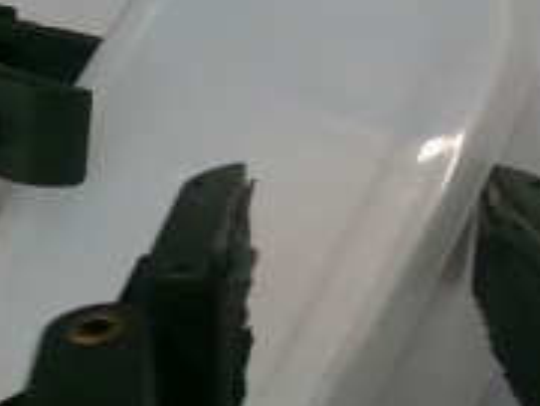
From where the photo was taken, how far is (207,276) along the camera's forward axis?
71 mm

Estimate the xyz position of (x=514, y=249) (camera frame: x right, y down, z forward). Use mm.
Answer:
(31, 6, 80)

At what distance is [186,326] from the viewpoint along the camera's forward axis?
0.071 m

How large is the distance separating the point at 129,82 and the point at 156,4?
2.1 cm

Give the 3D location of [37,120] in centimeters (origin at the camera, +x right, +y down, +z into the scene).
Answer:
(-4.8, -1.7, 13.8)

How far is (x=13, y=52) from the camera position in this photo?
7.68 inches

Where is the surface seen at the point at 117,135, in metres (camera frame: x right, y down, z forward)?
(-0.037, -0.017, 0.162)

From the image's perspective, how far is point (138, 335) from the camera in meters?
0.067

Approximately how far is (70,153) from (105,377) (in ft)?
0.302

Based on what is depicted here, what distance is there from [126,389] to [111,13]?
0.908ft

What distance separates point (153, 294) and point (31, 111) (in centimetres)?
8.0

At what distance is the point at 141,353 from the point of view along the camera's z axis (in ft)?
0.212

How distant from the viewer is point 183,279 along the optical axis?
0.070 metres

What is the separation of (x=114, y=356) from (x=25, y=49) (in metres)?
0.154

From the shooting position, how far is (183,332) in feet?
0.235

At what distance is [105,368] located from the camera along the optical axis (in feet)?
0.206

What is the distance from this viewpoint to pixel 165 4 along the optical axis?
0.541ft
